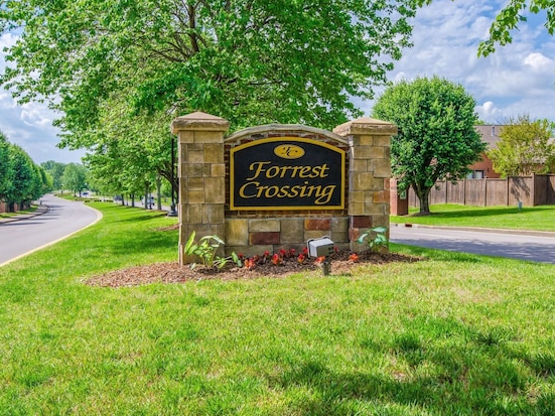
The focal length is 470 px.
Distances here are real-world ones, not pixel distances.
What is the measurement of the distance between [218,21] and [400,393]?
10161 mm

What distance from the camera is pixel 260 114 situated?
13.8m

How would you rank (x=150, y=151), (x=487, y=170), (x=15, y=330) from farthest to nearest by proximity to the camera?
(x=487, y=170) > (x=150, y=151) > (x=15, y=330)

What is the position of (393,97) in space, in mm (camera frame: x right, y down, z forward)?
(6481, -6197, 26028)

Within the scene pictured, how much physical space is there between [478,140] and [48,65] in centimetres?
2131

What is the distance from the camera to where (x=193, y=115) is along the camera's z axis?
7.58 m

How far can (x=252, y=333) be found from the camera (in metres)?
4.14

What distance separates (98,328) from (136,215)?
33318 mm

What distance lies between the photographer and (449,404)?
2804 mm

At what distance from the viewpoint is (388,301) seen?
5.10 meters

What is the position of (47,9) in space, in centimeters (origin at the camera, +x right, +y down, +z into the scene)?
(-592, -511, 1215)

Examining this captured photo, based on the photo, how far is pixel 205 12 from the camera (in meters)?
11.5

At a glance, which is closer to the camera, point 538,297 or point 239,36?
point 538,297

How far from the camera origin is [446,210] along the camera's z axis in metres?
29.7

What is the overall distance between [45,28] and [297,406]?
12.9m

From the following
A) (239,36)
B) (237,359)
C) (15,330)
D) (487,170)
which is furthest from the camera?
(487,170)

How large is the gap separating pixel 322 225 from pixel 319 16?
6.24 m

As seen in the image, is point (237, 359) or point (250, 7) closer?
point (237, 359)

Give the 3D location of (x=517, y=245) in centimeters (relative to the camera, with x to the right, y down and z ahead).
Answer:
(644, 100, 1242)

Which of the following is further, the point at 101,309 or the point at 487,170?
the point at 487,170

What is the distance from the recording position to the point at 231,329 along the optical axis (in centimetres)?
428

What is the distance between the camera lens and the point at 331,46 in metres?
11.7

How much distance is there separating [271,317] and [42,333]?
2121mm
